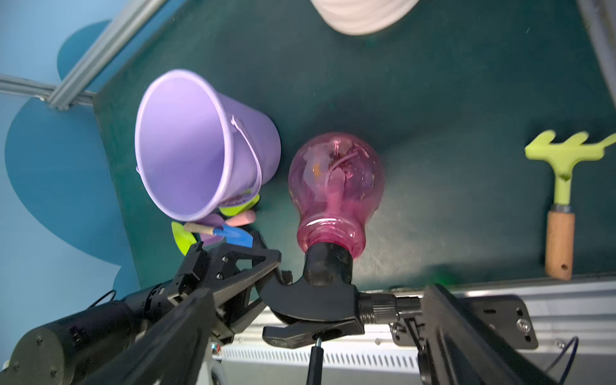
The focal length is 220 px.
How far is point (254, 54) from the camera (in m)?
0.458
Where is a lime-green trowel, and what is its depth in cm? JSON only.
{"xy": [561, 249], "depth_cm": 27.6}
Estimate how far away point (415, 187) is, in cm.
35.7
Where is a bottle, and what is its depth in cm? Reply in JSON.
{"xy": [338, 218], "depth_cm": 22.7}
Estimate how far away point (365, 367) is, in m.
0.423
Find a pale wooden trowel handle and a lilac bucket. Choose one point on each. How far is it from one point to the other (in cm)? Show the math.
Pale wooden trowel handle: at (561, 221), depth ≈ 27.5 cm
Lilac bucket: at (206, 142), depth ≈ 46.8 cm
Offset in the image plane ≈ 56.0 cm
Depth offset = 46.8 − 27.5 = 19.3 cm
Total distance = √(offset in the image plane² + depth offset²) = √(56.0² + 19.3²) = 59.2 cm
